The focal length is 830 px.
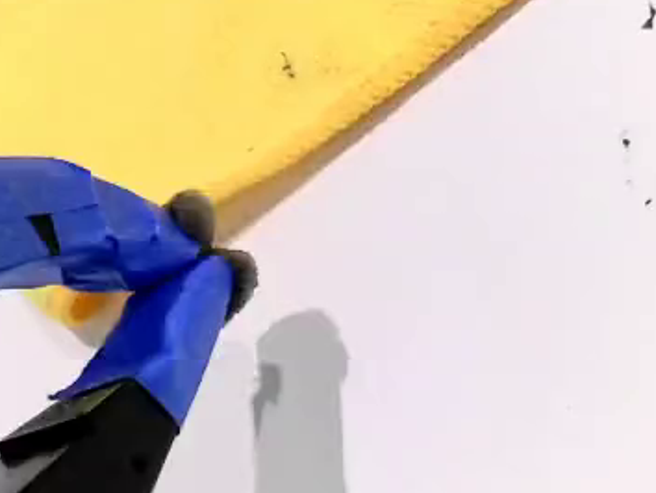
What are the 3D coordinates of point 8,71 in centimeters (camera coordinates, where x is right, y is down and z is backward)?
(-10.1, -5.5, -25.9)

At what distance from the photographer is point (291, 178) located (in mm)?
168

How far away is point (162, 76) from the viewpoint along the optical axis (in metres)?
0.203

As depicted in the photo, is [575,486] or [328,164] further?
[328,164]

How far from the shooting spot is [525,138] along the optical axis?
13.7 cm

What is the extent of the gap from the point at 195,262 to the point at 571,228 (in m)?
0.057

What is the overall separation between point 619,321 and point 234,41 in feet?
0.353

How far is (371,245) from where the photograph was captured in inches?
5.95

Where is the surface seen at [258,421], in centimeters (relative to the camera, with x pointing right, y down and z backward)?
(-1.3, 3.2, -15.7)

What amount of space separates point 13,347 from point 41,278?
0.126 meters

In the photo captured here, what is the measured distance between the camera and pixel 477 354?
133 millimetres

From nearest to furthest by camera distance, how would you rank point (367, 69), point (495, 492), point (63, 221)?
point (63, 221), point (495, 492), point (367, 69)

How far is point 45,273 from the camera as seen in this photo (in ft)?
0.326

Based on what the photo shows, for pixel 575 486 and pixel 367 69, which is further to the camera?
pixel 367 69

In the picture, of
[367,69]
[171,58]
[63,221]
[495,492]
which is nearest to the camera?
[63,221]

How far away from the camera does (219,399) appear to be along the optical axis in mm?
164

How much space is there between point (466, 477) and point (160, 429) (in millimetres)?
51

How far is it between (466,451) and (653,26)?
0.230ft

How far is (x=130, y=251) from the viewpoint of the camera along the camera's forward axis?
112 millimetres

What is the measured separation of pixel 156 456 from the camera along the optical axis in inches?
3.89

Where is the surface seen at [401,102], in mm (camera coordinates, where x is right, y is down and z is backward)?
(14, -27, -155)

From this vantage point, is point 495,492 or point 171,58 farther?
point 171,58

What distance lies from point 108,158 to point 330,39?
0.072 metres
